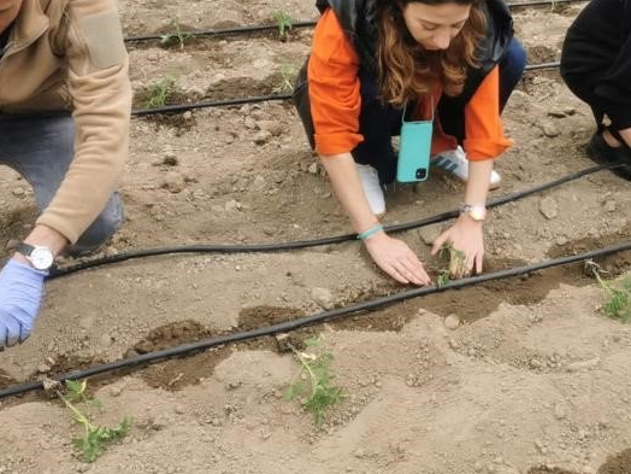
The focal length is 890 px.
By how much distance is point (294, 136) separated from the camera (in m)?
3.15

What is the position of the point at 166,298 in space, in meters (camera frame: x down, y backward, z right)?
(0.16, -2.46, -0.40)

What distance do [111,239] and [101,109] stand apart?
26.0 inches

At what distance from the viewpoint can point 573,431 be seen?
6.79 ft

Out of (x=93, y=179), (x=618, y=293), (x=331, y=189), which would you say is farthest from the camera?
(x=331, y=189)

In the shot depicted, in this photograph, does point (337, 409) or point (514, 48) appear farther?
point (514, 48)

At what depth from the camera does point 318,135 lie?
2.31 meters

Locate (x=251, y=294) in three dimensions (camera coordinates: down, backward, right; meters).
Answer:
(0.16, -2.47, -0.17)

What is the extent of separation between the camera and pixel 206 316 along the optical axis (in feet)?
7.91

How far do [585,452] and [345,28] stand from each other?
1152mm

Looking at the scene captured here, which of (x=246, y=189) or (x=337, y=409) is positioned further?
(x=246, y=189)

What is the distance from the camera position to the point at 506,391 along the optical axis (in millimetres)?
2152

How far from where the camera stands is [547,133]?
3.20 meters

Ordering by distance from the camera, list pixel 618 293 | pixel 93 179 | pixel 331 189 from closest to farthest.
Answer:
pixel 93 179 < pixel 618 293 < pixel 331 189

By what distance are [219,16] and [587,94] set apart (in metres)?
1.82

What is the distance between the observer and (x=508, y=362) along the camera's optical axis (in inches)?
88.5

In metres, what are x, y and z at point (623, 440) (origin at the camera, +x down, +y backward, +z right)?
(0.47, -2.05, 0.71)

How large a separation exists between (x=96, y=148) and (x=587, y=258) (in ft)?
4.67

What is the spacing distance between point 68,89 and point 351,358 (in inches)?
39.1

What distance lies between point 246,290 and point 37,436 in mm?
661

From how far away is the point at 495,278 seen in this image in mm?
2501

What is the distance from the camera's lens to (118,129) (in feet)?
6.73

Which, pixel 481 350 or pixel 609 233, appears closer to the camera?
pixel 481 350
